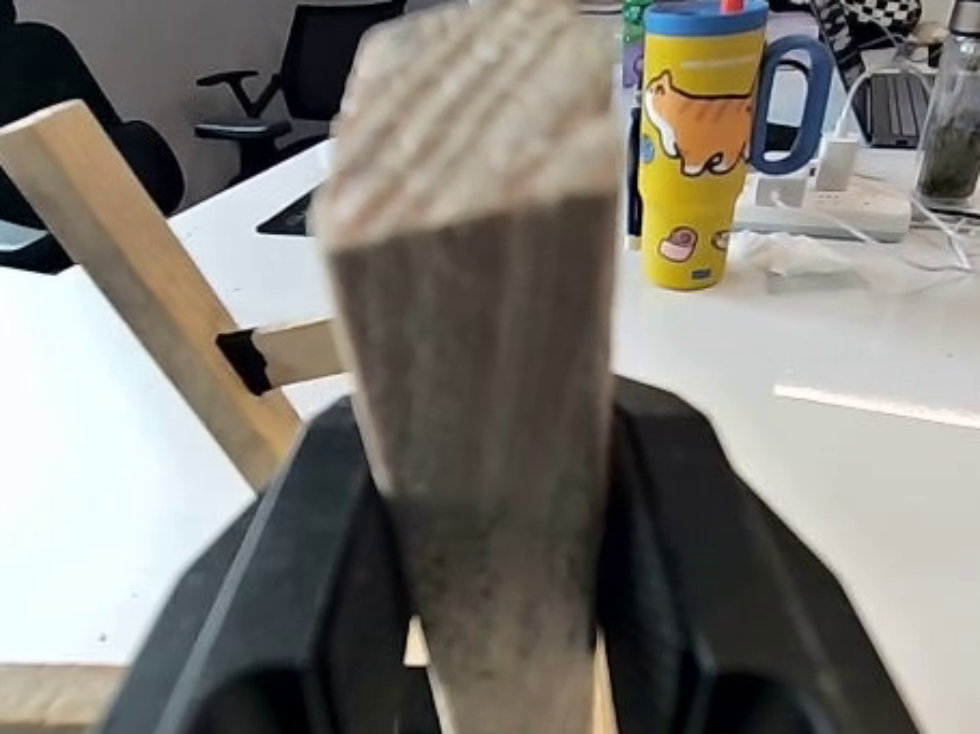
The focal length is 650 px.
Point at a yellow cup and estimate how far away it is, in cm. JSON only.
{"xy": [705, 147], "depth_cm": 48.3}
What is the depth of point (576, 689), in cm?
8.2
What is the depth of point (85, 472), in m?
0.43
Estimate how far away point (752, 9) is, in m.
0.44
